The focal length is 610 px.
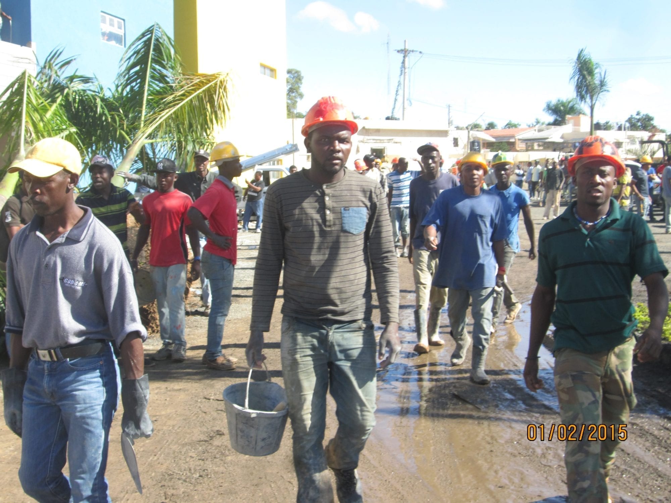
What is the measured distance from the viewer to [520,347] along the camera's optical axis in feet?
23.0

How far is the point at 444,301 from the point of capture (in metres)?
6.35

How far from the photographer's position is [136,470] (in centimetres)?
271

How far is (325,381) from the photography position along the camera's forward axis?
10.6 feet

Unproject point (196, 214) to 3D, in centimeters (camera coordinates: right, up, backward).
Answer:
(-132, 35, -581)

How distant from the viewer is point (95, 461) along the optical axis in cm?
267

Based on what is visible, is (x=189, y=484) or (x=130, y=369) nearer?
(x=130, y=369)

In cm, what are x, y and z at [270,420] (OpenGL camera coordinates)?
(-32, -83, -300)

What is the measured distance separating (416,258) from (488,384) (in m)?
1.67

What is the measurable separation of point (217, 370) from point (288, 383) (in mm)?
3140

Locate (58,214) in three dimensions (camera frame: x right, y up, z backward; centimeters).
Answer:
(-125, 17, -278)

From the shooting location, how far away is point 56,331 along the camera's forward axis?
8.75ft

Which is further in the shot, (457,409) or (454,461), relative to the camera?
(457,409)

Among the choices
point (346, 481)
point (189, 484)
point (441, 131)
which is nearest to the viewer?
point (346, 481)

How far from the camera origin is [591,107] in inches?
1398

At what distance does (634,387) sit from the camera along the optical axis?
18.4 ft

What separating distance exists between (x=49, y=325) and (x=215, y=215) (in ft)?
10.9

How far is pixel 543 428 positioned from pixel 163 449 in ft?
9.25

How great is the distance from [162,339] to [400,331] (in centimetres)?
296

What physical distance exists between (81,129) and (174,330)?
15.1 ft

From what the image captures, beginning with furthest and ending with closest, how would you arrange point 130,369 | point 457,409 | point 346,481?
point 457,409
point 346,481
point 130,369

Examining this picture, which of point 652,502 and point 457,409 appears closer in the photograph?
point 652,502

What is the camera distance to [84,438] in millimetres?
2662
